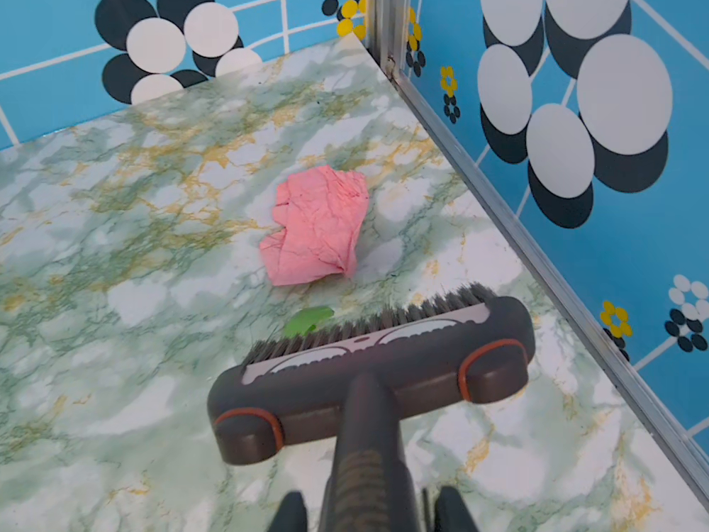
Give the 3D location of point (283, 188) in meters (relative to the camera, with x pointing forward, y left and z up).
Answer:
(0.427, 0.062, 0.067)

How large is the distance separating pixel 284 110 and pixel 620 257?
0.347 m

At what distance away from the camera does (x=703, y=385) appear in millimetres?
355

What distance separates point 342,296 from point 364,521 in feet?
1.046

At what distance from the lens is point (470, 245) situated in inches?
16.55

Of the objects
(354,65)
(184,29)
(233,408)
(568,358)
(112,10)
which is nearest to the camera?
(233,408)

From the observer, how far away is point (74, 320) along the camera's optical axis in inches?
15.43

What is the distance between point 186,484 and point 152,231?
0.207 m

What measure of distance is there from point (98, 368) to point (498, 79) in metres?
0.413

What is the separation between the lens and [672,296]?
35.1cm

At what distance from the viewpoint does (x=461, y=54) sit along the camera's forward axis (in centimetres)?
47.4

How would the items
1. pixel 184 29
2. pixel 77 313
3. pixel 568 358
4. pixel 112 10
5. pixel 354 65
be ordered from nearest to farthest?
pixel 568 358 < pixel 77 313 < pixel 112 10 < pixel 184 29 < pixel 354 65

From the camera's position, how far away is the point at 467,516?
8.6 centimetres

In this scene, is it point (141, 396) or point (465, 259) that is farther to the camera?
point (465, 259)

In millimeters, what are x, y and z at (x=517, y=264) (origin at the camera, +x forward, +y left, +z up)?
(412, -142, 2)

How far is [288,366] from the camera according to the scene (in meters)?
0.165

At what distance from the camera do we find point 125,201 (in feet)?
1.473

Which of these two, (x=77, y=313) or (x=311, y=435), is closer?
(x=311, y=435)

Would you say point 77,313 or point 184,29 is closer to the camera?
point 77,313

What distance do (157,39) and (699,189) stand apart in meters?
0.481

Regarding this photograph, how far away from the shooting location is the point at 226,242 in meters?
0.426

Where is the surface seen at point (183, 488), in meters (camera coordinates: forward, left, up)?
(0.333, 0.116, -0.141)

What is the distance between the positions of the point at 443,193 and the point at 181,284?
0.815ft
